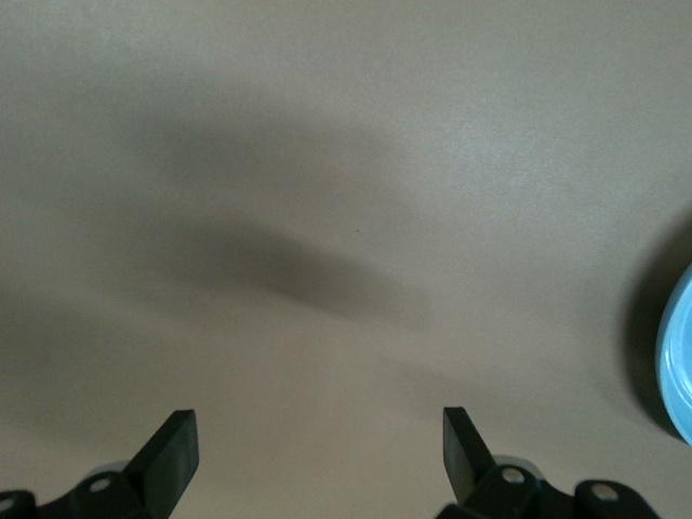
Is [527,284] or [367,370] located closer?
[527,284]

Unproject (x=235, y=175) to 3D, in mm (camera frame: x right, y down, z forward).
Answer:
(-68, -52, 252)

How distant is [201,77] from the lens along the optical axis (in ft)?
0.783

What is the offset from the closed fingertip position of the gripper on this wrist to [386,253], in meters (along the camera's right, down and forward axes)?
(0.035, -0.065, 0.097)

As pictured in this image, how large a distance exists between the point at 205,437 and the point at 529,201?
273 mm

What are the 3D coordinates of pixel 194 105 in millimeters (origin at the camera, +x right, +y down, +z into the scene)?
(-90, -91, 243)

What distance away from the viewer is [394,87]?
0.236 metres

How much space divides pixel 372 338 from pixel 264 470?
5.27 inches

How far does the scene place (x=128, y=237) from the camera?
26.5 cm

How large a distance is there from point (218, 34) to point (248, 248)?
0.405 ft

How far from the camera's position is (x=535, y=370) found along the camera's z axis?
0.908 ft

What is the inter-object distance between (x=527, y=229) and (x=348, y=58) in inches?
5.70

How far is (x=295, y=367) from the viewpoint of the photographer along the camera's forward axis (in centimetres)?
28.4

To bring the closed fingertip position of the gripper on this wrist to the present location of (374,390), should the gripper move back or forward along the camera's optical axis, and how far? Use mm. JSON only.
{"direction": "forward", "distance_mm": 123}

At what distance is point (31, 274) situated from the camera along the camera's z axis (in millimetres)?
275

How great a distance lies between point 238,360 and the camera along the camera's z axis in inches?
11.21

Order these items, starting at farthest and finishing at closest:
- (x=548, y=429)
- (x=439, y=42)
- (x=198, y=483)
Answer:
1. (x=198, y=483)
2. (x=548, y=429)
3. (x=439, y=42)

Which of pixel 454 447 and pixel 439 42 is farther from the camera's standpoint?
pixel 439 42

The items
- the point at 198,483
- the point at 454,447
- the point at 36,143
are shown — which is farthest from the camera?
the point at 198,483

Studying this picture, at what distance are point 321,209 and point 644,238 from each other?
0.197 m

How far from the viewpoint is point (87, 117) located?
24.7 cm

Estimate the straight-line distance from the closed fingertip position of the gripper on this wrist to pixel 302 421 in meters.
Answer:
0.143

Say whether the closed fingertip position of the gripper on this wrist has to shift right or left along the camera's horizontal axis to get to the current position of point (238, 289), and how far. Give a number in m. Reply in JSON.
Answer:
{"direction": "left", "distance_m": 0.060}

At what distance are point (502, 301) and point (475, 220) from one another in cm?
5.6

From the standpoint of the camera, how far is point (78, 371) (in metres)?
0.293

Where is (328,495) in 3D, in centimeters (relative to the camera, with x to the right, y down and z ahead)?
(-1.5, 17.6, 31.1)

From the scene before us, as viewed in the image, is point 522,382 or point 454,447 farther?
point 522,382
